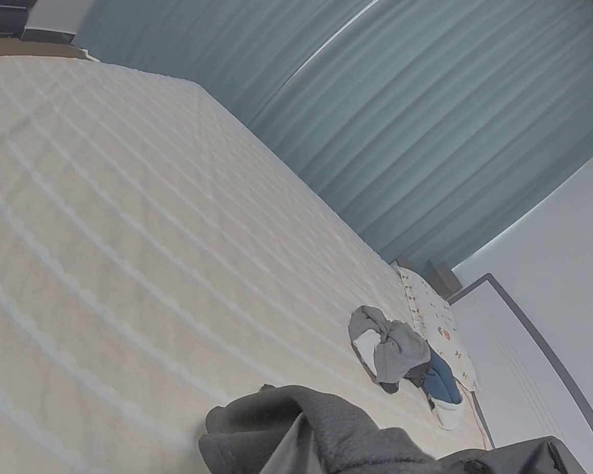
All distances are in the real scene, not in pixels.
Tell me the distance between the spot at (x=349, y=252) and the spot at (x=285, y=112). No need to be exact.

1.0 meters

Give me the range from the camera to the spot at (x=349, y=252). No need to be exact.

1.1 meters

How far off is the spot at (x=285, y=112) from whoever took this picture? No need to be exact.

1.5 meters

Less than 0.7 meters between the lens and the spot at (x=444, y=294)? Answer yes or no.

no

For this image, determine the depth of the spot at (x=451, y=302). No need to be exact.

1.5 meters

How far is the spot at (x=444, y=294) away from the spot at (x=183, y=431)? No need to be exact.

1.8 meters

